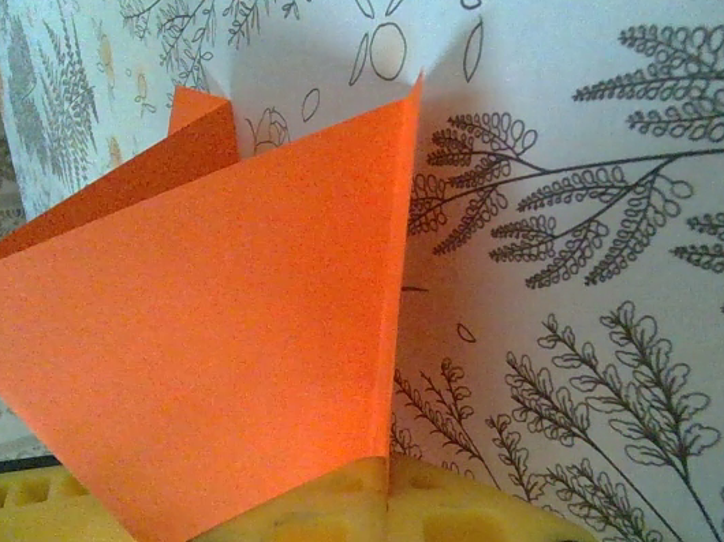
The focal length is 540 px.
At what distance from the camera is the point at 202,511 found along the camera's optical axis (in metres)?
0.11

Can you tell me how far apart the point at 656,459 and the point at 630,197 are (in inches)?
1.31

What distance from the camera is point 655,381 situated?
6.4cm

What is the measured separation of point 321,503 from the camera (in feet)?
0.24

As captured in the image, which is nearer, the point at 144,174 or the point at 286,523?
the point at 286,523

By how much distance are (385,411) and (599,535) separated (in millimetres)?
38

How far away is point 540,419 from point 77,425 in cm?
8.5

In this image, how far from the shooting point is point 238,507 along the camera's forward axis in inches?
4.29

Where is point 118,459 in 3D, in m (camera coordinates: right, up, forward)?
(-0.048, -0.037, 0.105)

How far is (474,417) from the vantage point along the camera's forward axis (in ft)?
0.30

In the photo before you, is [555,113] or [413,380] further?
[413,380]

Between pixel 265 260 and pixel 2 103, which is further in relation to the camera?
pixel 2 103

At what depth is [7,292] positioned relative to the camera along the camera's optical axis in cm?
9.3

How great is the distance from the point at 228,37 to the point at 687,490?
131 mm

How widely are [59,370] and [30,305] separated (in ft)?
0.04

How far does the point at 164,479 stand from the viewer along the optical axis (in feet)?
0.35

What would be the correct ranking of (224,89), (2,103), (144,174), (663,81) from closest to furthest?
(663,81) → (144,174) → (224,89) → (2,103)

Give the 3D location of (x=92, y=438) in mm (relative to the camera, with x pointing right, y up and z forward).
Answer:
(-52, -33, 104)

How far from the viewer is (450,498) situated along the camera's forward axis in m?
0.07

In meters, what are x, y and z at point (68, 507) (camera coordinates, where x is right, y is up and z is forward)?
(-0.081, -0.065, 0.148)

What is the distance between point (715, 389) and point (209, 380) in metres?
0.08

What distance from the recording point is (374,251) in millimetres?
87

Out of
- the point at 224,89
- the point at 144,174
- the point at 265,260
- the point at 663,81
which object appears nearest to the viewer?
the point at 663,81
